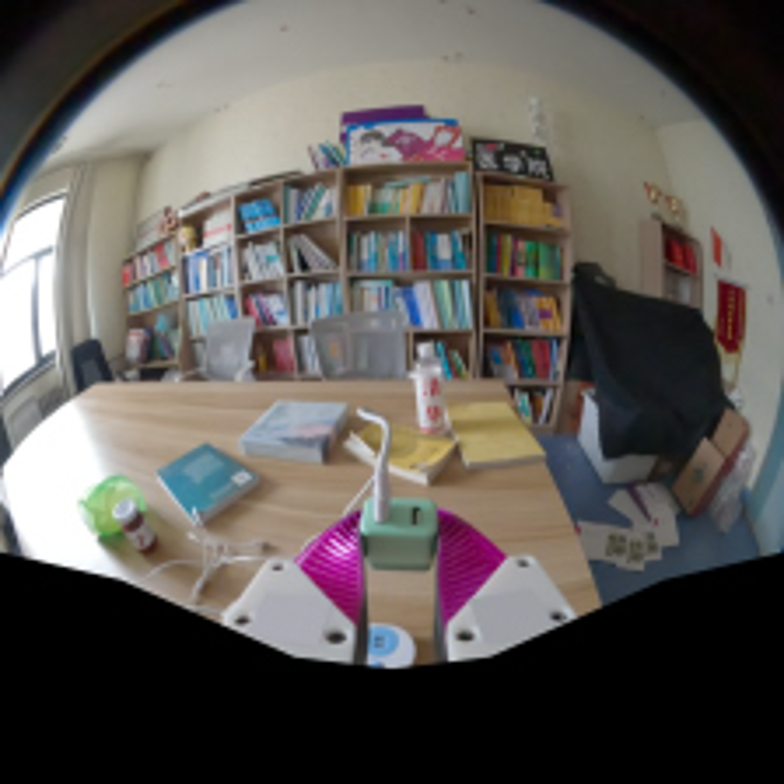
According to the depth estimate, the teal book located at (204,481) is 52.1 centimeters from the camera.
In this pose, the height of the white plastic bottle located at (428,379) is 20.9 centimeters.
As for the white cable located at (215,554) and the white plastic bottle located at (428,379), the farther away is the white plastic bottle.
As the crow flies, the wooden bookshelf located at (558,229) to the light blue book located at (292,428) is 188.7 centimeters.
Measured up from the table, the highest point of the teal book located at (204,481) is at 2.1 centimeters.
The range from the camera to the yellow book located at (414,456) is 59.1 centimeters.
